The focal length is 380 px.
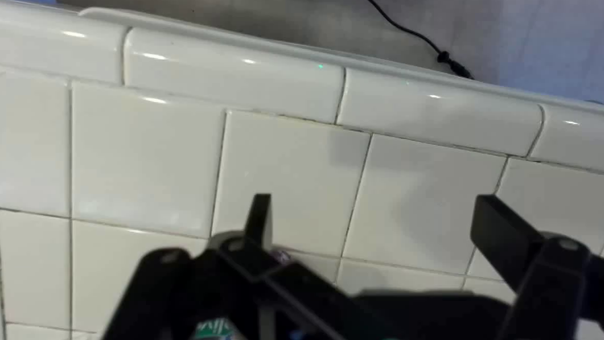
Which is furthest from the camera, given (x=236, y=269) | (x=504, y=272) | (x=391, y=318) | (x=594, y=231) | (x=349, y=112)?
(x=594, y=231)

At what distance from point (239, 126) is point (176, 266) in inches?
7.49

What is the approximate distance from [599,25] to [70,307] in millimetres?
1232

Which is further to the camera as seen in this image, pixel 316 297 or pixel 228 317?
pixel 228 317

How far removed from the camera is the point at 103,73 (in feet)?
0.882

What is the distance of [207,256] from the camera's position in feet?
0.388

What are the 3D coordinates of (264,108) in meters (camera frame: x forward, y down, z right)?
(0.281, -0.046, -0.028)

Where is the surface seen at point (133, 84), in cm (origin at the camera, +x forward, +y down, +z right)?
(27.2, -6.2, -12.2)

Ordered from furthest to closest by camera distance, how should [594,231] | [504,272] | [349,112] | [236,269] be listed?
[594,231]
[349,112]
[504,272]
[236,269]

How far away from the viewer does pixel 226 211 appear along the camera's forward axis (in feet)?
1.009

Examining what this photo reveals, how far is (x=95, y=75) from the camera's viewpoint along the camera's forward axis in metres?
0.269

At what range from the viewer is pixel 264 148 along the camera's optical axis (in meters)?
0.291

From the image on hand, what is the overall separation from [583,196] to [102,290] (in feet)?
1.362

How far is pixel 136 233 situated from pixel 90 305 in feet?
0.281

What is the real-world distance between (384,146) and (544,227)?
159 millimetres

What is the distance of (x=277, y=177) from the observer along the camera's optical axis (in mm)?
299

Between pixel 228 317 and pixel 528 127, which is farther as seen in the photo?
pixel 528 127

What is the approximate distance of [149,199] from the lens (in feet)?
0.992

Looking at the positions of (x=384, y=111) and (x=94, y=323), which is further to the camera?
(x=94, y=323)

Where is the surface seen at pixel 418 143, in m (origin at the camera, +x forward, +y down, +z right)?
(0.293, -0.021, 0.090)

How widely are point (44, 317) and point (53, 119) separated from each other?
18.2cm

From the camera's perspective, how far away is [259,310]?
9.9cm

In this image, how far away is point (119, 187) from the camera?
0.978 feet
